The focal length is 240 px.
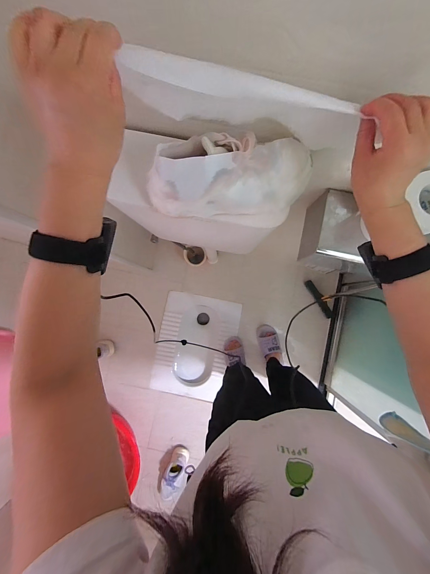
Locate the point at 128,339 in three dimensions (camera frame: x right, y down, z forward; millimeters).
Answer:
(-489, 298, 1367)

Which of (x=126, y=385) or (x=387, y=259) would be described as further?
(x=126, y=385)

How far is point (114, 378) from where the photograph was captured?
4.289 feet

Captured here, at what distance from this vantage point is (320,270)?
121.0cm

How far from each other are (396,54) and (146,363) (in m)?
1.45

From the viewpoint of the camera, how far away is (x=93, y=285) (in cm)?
25.8

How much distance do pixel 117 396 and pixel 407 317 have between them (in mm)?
1382

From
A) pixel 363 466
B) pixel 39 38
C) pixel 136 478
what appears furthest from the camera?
pixel 136 478

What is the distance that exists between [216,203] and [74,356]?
263mm

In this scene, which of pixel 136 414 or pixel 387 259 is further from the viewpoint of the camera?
pixel 136 414

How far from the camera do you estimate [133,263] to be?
1.26 metres

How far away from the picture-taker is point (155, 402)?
4.385ft

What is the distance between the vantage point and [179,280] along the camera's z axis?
134.5cm

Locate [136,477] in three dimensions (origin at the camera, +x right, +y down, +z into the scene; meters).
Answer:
(-0.385, 0.935, 1.183)

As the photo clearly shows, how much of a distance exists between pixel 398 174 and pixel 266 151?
0.17 m

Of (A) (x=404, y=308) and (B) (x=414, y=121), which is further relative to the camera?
(A) (x=404, y=308)

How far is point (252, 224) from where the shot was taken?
419mm

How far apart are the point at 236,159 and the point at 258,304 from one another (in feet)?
3.50

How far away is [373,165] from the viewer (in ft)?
0.84

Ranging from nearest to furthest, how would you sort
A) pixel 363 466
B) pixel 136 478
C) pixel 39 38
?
pixel 39 38 < pixel 363 466 < pixel 136 478

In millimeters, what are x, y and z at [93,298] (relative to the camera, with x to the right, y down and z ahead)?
(-131, 12, 259)

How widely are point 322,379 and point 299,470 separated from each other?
122.5cm

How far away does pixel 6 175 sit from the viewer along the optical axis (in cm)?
40.2
